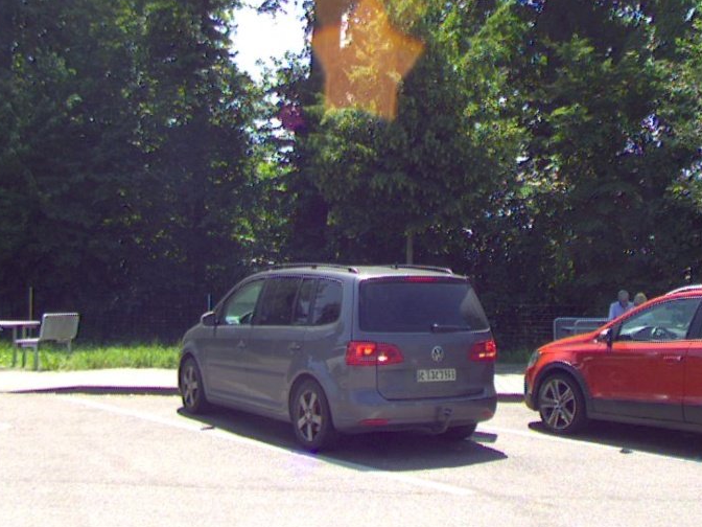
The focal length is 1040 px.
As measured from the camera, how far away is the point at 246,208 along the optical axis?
89.6ft

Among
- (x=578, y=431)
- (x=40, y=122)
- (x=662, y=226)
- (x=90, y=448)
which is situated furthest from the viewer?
(x=40, y=122)

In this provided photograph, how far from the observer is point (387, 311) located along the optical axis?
1030 cm

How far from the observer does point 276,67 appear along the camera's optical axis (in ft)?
103

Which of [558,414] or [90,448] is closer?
[90,448]

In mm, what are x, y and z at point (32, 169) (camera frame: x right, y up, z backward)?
(-8463, 2382, -27099)

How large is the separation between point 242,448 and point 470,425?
7.14 feet

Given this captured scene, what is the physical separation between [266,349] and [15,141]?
17381 mm

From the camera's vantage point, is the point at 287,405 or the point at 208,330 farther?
the point at 208,330

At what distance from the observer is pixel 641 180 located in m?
25.5

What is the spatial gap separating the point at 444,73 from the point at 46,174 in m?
12.7

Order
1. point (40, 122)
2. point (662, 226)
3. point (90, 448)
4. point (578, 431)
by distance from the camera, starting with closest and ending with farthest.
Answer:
point (90, 448), point (578, 431), point (662, 226), point (40, 122)

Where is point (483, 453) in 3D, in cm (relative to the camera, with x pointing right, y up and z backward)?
(112, -158, -903)

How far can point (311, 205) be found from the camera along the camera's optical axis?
25.8 metres

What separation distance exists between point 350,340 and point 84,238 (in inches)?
811

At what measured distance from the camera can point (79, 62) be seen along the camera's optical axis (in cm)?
2756

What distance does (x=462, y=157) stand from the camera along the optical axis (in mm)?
18242

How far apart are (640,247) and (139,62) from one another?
1366 centimetres

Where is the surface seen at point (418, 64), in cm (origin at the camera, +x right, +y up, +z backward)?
(117, 341, -1866)

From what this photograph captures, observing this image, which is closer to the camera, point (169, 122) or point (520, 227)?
point (520, 227)

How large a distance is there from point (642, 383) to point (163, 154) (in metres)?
20.5

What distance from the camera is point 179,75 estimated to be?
26.1 meters

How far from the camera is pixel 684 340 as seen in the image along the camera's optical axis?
944 cm
